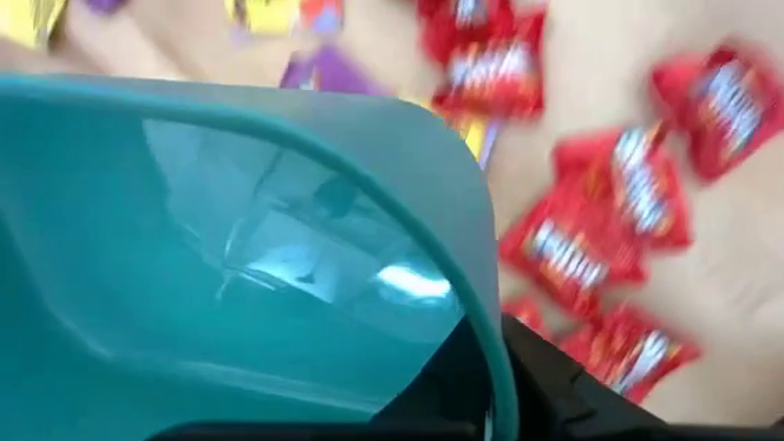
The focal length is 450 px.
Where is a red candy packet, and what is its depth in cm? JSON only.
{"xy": [488, 57], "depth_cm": 26.9}
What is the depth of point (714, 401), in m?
0.299
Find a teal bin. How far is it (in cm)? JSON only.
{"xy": [247, 239], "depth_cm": 14.3}
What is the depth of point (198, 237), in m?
0.143
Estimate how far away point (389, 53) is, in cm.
29.4
